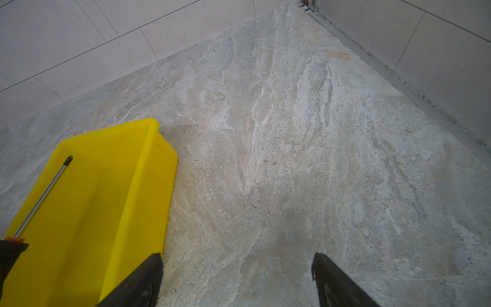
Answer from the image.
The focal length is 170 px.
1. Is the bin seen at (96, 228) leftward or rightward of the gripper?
left
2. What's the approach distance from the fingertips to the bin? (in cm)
13.7
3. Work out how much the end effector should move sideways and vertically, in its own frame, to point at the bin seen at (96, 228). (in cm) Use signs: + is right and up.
-21.9, -11.8
